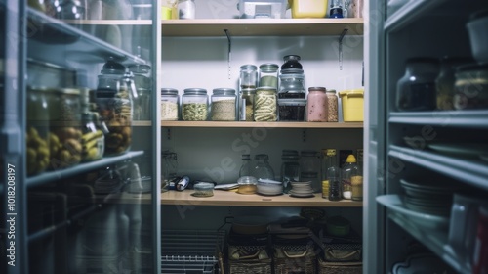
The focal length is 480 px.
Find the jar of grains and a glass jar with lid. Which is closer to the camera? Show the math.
Jar of grains: at (265, 104), depth ≈ 219.5 cm
Glass jar with lid: at (37, 131), depth ≈ 120.0 cm
Comparison: 120.0 < 219.5
Closer to the camera: glass jar with lid
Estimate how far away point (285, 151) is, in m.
2.402
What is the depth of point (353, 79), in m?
2.459
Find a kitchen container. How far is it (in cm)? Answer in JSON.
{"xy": [418, 85], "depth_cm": 138.8}
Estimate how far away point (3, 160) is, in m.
1.046
